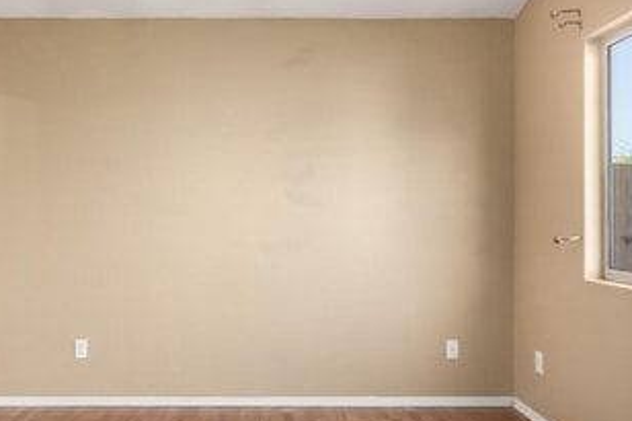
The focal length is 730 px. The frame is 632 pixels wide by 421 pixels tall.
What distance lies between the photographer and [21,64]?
438 centimetres

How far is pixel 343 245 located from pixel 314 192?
37 cm

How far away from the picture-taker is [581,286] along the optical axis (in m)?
3.67

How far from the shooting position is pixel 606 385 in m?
3.37

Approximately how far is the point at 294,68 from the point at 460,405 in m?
2.29

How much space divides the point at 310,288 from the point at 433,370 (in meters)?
0.90

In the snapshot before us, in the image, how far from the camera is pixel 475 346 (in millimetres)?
4549

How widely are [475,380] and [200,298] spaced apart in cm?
175

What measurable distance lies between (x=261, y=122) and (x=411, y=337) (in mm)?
1604

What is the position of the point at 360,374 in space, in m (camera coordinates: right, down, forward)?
(0.26, 1.00, 4.50)

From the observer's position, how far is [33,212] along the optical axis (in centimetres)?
437

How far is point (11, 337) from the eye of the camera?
171 inches

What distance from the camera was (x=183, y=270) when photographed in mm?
4433

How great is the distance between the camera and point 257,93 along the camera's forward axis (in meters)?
4.48

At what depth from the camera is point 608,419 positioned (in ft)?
11.0

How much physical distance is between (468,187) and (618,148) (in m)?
1.17

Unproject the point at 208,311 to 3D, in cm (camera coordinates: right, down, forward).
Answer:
(-66, 61, 444)

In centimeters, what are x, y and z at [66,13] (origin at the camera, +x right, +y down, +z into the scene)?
(-152, -120, 434)
